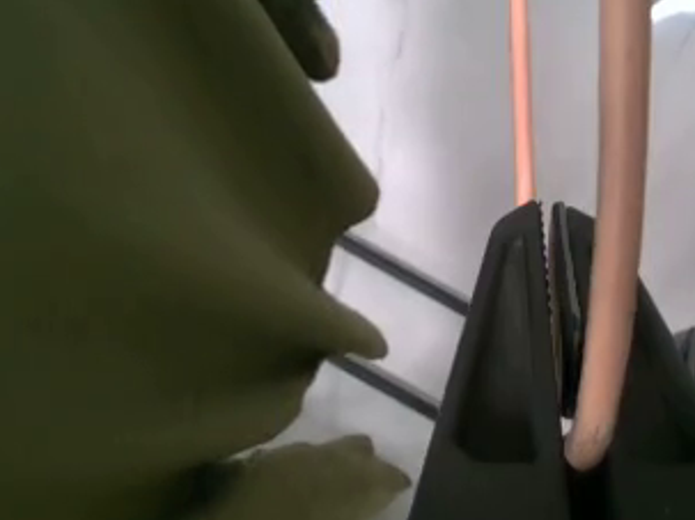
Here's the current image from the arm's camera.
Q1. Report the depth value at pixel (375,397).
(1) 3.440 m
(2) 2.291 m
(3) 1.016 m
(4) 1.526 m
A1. 3

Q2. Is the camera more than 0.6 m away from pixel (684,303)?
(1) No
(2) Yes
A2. 2

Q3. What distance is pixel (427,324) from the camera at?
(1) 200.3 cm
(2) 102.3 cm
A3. 2

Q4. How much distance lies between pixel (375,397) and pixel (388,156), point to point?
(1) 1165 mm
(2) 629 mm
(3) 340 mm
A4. 3

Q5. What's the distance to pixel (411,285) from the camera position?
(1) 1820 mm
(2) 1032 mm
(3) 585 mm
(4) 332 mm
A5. 2

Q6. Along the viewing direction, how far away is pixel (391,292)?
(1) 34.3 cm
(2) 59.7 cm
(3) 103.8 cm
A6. 3

